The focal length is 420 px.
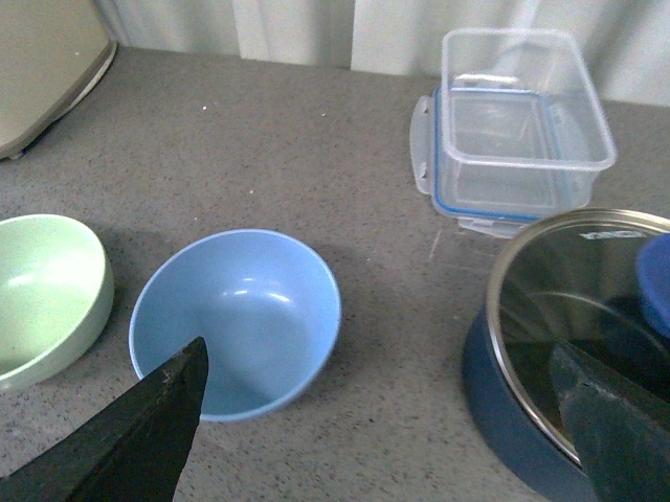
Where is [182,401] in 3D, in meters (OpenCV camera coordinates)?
(-0.032, 0.030, 0.086)

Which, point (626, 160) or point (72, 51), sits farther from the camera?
point (72, 51)

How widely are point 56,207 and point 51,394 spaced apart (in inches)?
7.64

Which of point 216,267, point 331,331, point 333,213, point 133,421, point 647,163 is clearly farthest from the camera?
point 647,163

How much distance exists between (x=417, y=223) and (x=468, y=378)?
15.4 cm

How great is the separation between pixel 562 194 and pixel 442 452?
0.25m

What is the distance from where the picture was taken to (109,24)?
21.49 inches

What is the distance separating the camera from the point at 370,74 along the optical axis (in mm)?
518

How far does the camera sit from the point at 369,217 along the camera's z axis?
0.39 meters

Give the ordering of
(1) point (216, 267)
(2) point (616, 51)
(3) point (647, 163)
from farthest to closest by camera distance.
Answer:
(2) point (616, 51), (3) point (647, 163), (1) point (216, 267)

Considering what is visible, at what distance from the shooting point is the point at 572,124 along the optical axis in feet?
1.30

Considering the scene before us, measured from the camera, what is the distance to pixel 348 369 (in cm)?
30.0

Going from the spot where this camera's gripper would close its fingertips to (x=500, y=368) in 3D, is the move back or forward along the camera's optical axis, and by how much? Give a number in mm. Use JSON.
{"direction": "forward", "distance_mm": 108}

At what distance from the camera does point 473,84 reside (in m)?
0.49

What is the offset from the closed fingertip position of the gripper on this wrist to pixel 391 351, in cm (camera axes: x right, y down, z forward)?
(3.3, 4.8, 20.7)

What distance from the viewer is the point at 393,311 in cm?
32.7

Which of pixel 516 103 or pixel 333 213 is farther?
pixel 516 103

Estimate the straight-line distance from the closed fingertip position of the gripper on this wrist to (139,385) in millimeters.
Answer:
50

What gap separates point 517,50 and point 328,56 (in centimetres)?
22.5

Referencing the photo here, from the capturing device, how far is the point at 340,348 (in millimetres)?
310

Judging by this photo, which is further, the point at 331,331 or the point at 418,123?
the point at 418,123

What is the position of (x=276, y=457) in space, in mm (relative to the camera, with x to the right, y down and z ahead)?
(-38, 130, 267)

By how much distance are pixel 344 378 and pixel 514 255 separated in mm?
142

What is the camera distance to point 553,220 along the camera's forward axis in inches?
10.04

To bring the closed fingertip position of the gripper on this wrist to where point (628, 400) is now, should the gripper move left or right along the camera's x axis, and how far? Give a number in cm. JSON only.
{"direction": "right", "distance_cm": 4.7}

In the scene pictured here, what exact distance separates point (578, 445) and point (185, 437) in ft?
0.28

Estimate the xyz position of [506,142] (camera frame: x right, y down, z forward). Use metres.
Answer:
(0.178, -0.119, 0.434)
